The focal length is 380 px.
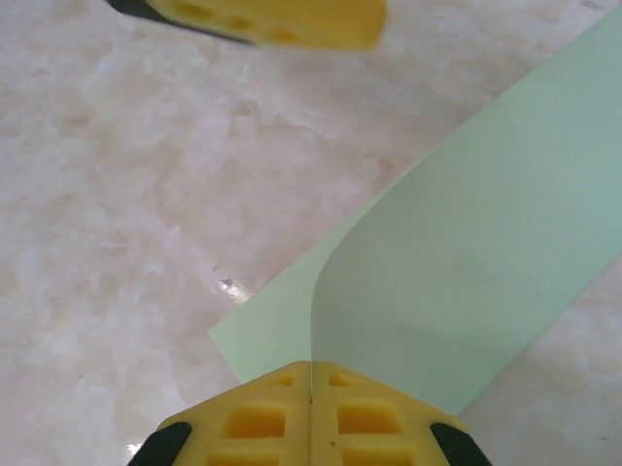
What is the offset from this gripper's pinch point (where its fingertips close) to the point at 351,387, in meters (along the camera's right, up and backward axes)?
(0.007, 0.005, 0.017)

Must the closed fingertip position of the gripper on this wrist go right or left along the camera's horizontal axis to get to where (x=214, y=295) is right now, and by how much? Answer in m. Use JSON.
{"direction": "left", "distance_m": 0.048}

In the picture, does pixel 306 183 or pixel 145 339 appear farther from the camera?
pixel 306 183

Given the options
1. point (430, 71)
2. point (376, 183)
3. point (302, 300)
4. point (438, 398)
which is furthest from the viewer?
point (430, 71)

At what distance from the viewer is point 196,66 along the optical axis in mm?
255

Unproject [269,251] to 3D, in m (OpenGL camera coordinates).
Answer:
(-0.021, -0.007, -0.192)

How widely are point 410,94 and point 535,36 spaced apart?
86 millimetres

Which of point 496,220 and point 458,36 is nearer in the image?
point 496,220

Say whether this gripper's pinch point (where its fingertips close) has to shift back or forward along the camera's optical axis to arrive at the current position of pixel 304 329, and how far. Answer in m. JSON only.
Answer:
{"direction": "forward", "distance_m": 0.081}

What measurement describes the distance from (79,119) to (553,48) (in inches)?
11.76

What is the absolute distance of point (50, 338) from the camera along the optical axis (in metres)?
0.188

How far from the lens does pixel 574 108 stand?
202mm

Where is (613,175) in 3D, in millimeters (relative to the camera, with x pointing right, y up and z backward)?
(147, 30, -184)

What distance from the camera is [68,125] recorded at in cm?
24.8

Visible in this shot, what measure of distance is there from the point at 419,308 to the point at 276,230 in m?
0.079

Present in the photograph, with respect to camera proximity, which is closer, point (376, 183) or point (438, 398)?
point (438, 398)

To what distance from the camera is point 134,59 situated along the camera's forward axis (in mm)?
267

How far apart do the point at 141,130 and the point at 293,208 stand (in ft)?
0.380

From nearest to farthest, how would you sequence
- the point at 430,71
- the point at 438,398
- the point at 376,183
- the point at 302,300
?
the point at 438,398
the point at 302,300
the point at 376,183
the point at 430,71

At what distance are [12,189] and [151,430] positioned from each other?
174 mm

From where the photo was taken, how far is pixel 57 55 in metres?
0.280

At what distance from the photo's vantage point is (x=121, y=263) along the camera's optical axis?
20.0 cm

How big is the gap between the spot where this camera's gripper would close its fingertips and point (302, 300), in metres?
0.087

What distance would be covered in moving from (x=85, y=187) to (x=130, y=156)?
3.2 cm

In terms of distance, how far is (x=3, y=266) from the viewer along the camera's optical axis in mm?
209

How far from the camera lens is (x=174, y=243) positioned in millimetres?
201

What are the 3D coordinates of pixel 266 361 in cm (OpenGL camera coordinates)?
(-2.0, -5.5, -17.0)
